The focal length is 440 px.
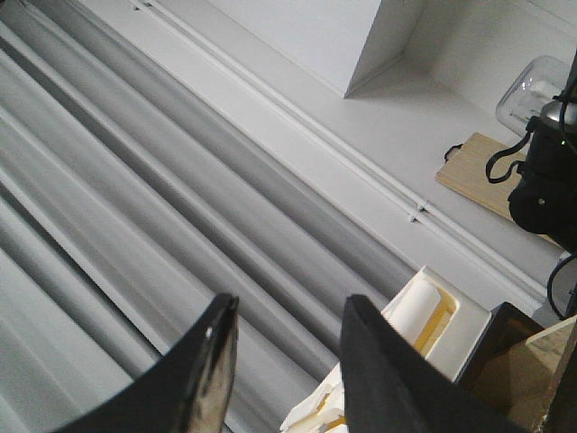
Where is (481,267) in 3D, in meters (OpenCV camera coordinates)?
(0.481, 0.171, 1.116)

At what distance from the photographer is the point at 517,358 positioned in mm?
411

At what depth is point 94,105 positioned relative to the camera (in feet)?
4.01

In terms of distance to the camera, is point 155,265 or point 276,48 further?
point 276,48

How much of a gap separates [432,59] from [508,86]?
0.25 meters

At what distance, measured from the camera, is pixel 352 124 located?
1356mm

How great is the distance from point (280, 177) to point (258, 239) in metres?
0.21

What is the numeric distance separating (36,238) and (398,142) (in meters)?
0.98

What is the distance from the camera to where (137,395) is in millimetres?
69

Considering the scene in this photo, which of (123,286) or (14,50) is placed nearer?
(123,286)

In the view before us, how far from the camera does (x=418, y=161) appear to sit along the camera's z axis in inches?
51.56

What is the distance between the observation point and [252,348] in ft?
2.86

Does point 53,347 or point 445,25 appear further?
point 445,25

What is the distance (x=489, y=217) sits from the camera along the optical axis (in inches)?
48.36

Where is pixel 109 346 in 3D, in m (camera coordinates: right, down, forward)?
(-0.336, 0.277, 0.839)

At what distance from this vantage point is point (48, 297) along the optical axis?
0.86 m

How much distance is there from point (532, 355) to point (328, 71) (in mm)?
1121
